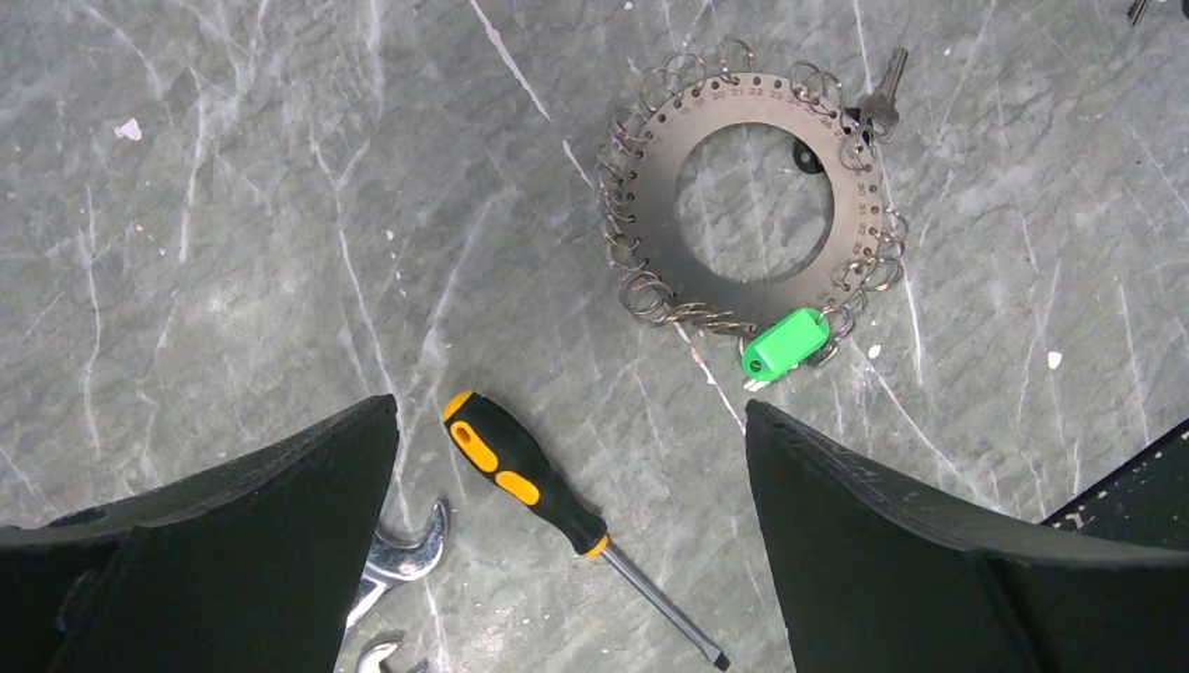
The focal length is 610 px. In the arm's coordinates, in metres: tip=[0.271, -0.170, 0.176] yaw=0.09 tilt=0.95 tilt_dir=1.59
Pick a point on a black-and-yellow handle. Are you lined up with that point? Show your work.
Black-and-yellow handle: at (497, 445)
Going straight down, the gripper lands at: (551, 393)
Offset right in the picture ≈ -0.026 m
Offset up in the picture ≈ -0.024 m
Picture right, in the arm's axes = (cos(yaw), sin(yaw)) = (cos(0.09), sin(0.09)) = (0.996, 0.090)
Picture up, in the arm's axes = (-sin(yaw), cos(yaw)) = (-0.090, 0.996)
Move = offset right × picture right + offset up × picture up = -0.026 × (0.996, 0.090) + (-0.024) × (-0.090, 0.996) = (-0.024, -0.026) m
New position = tip + move = (0.271, -0.170) + (-0.024, -0.026) = (0.247, -0.196) m
Distance to move = √((-0.024)² + (-0.026)²) = 0.035 m
Lined up (within 0.02 m)? 0.035 ≥ 0.02, so no
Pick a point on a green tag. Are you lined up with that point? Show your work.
Green tag: at (790, 342)
Going straight down, the gripper lands at: (551, 393)
Offset right in the picture ≈ 0.120 m
Offset up in the picture ≈ 0.026 m
Picture right, in the arm's axes = (cos(yaw), sin(yaw)) = (cos(0.09), sin(0.09)) = (0.996, 0.090)
Picture up, in the arm's axes = (-sin(yaw), cos(yaw)) = (-0.090, 0.996)
Move = offset right × picture right + offset up × picture up = 0.120 × (0.996, 0.090) + 0.026 × (-0.090, 0.996) = (0.117, 0.037) m
New position = tip + move = (0.271, -0.170) + (0.117, 0.037) = (0.388, -0.133) m
Distance to move = √(0.117² + 0.037²) = 0.123 m
Lined up (within 0.02 m)? 0.123 ≥ 0.02, so no
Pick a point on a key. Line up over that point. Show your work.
Key: at (877, 105)
Going straight down, the gripper lands at: (551, 393)
Offset right in the picture ≈ 0.174 m
Offset up in the picture ≈ 0.157 m
Picture right, in the arm's axes = (cos(yaw), sin(yaw)) = (cos(0.09), sin(0.09)) = (0.996, 0.090)
Picture up, in the arm's axes = (-sin(yaw), cos(yaw)) = (-0.090, 0.996)
Move = offset right × picture right + offset up × picture up = 0.174 × (0.996, 0.090) + 0.157 × (-0.090, 0.996) = (0.159, 0.172) m
New position = tip + move = (0.271, -0.170) + (0.159, 0.172) = (0.430, 0.002) m
Distance to move = √(0.159² + 0.172²) = 0.234 m
Lined up to begin with (within 0.02 m)? 0.234 ≥ 0.02, so no
